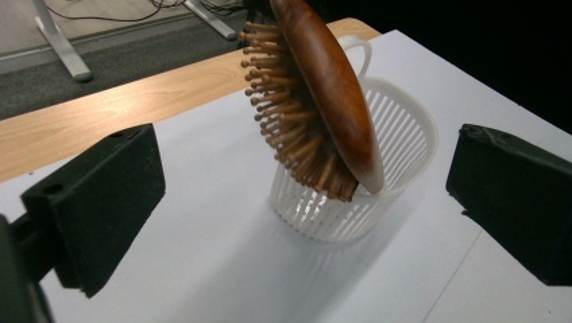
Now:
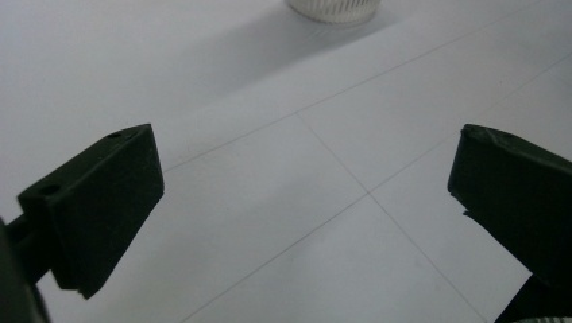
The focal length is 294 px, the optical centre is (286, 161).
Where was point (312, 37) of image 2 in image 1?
[313, 273]
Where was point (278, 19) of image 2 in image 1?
[264, 244]
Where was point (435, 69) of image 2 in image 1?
[470, 303]
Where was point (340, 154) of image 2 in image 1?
out of view
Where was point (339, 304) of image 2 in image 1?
out of view
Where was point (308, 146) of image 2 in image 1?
out of view
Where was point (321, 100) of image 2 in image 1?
out of view
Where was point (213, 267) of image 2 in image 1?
out of view
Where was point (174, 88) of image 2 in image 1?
out of view
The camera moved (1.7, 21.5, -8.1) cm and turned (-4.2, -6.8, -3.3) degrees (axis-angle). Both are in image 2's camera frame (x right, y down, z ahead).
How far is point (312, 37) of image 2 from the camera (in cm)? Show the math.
Match in image 1: (313, 273)
Lens distortion: small
With the camera's turn undone = (313, 273) rotated by (4.2, 6.8, 3.3) degrees = (342, 253)
Parallax in y = 253 - 37 = 216 px
Pixels from centre = 253 - 161 = 92 px
Depth = (focal length · move down - pixels from centre · move ahead) / parallax = (294 · 21.5 - 92 · (-8.1)) / 216 = (6321 - (-745.2)) / 216 = 7066.2 / 216 = 32.7 cm
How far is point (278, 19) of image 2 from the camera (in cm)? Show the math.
Match in image 1: (264, 244)
Lens distortion: small
With the camera's turn undone = (264, 244) rotated by (4.2, 6.8, 3.3) degrees = (295, 221)
Parallax in y = 221 - 19 = 202 px
Pixels from centre = 221 - 161 = 60 px
Depth = (focal length · move down - pixels from centre · move ahead) / parallax = (294 · 21.5 - 60 · (-8.1)) / 202 = (6321 - (-486)) / 202 = 6807 / 202 = 33.7 cm
